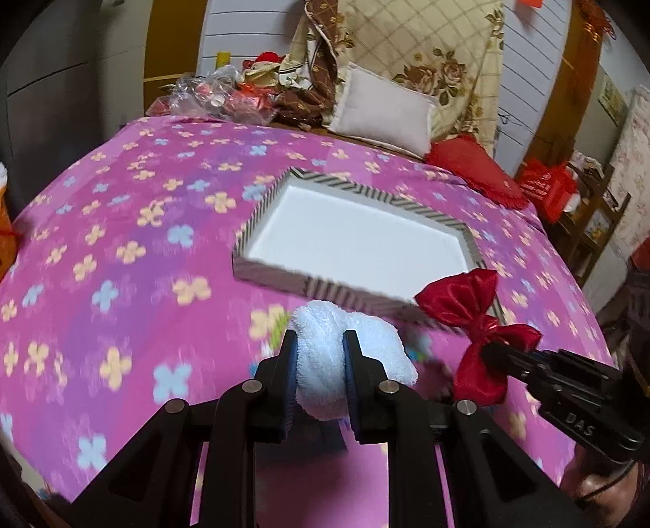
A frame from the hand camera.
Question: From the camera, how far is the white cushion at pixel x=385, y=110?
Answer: 33 inches

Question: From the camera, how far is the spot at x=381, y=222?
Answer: 16 inches

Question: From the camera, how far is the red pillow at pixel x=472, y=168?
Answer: 29 inches

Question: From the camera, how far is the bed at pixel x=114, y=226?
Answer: 11 inches

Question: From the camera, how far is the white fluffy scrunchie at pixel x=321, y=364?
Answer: 4 inches

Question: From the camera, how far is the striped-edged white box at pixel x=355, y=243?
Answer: 14 inches

